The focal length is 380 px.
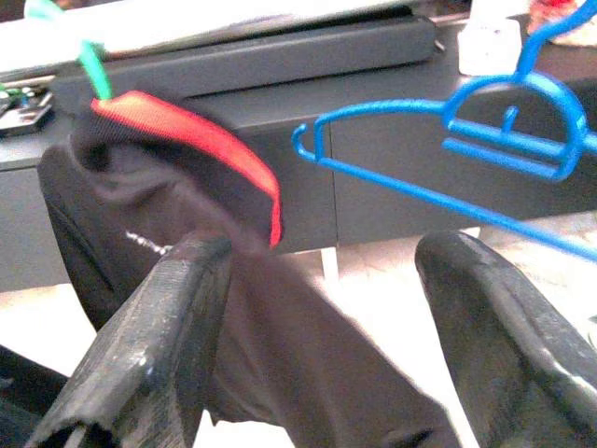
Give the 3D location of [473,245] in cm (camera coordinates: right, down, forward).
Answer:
(3.8, 0.5, 8.3)

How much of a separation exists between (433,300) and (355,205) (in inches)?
25.13

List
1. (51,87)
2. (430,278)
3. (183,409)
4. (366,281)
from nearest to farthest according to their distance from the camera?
(183,409), (430,278), (51,87), (366,281)

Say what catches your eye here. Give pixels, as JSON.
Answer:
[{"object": "blue hanger", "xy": [504, 120]}]

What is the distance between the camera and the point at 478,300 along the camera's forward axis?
0.071 metres

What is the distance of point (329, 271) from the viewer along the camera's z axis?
41.05 inches

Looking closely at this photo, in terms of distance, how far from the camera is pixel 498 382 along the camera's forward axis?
64 millimetres

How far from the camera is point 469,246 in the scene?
8.2 cm

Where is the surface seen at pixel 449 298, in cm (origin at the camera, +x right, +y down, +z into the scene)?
(3.3, 1.7, 8.3)

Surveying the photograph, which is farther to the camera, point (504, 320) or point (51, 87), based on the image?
point (51, 87)

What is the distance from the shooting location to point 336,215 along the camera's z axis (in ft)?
2.432

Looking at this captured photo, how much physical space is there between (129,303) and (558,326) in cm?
7.3

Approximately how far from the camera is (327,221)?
755mm

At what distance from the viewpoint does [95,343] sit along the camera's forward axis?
6.4 centimetres

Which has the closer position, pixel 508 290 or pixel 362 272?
pixel 508 290

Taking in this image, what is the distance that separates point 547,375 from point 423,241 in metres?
0.047

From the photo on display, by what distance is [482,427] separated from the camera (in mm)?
70
